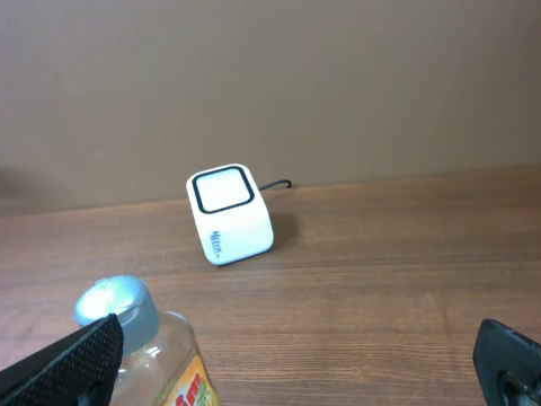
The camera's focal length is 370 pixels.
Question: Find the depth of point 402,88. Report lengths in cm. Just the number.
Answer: 52.8

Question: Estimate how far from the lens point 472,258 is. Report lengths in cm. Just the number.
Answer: 37.9

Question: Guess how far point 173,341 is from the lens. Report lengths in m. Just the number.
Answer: 0.183

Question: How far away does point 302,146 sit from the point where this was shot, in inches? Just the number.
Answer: 23.6

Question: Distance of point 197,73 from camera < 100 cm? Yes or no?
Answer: yes

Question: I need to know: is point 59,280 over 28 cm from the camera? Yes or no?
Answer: yes

